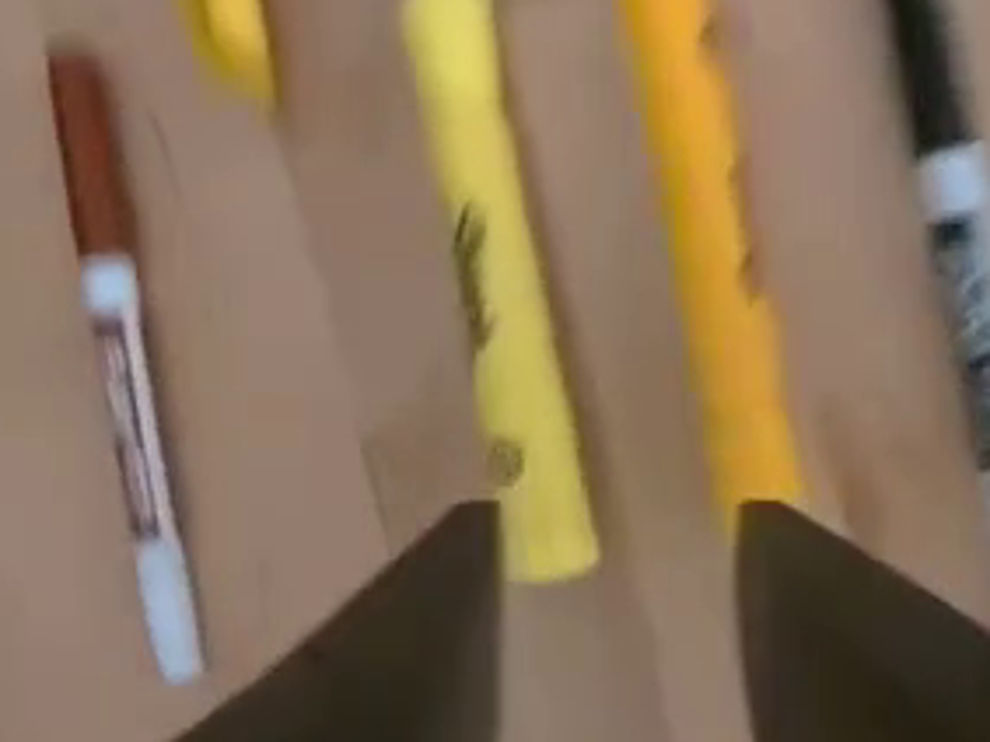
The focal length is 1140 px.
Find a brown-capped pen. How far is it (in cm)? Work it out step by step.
Pixel: (120, 351)
Endpoints: (74, 50), (176, 679)
Size in pixels = sqrt((176 - 74)^2 + (679 - 50)^2) = 637 px
Real size: about 13.5 cm
Distance = focal length * real size / size in pixels = 1140 * 13.5 / 637 = 24.2 cm
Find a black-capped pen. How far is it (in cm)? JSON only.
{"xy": [960, 246], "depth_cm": 21.2}
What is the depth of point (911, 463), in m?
0.22
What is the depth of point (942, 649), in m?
0.07
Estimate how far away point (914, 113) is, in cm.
21.4
